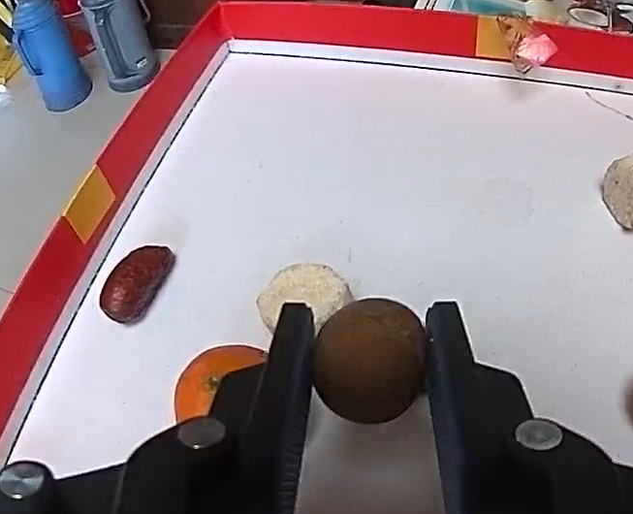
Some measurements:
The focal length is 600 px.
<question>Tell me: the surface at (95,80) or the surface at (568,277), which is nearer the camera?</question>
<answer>the surface at (568,277)</answer>
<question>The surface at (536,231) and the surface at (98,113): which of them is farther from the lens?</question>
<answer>the surface at (98,113)</answer>
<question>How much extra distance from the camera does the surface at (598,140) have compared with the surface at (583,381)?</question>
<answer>58 millimetres</answer>
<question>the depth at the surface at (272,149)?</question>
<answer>238 millimetres</answer>
